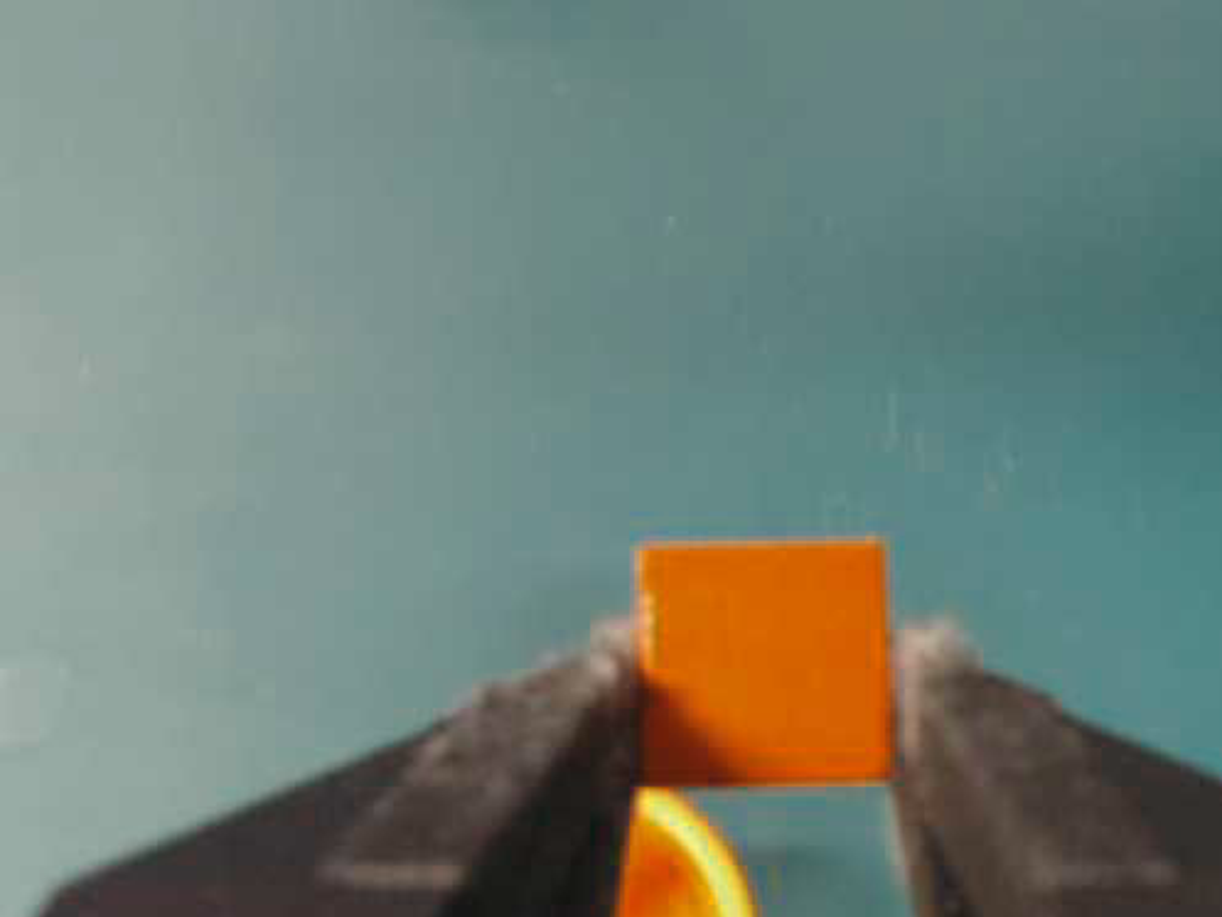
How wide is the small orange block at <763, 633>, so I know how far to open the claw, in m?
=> 0.023 m
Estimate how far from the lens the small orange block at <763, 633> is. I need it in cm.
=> 15.4 cm
